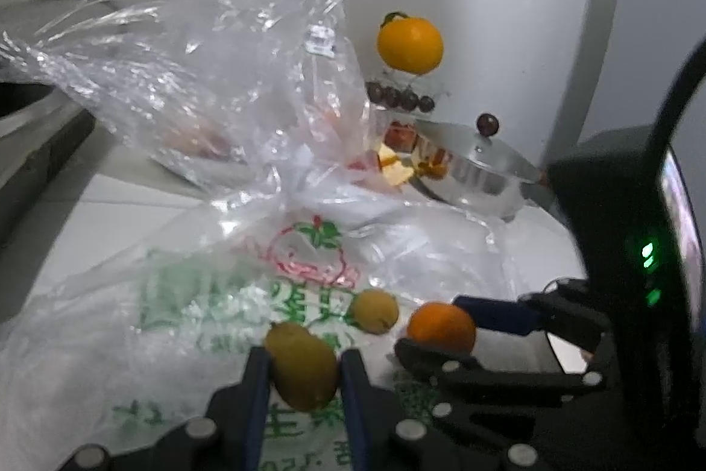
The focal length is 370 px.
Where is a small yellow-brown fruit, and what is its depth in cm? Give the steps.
Pixel: (373, 309)
Edges: (358, 294), (391, 327)
Span in the image = √((391 - 358)² + (327 - 294)²) = 47 px
True span ≈ 2.7 cm
Distance = focal length × true span / span in the image = 370 × 2.7 / 47 = 21.3 cm
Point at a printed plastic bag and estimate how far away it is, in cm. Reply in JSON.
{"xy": [233, 81], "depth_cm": 24.2}
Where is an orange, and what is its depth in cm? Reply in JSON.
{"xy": [444, 325], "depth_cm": 17.6}
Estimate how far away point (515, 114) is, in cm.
67.2
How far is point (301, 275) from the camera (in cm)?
22.7
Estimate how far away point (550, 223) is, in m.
0.426
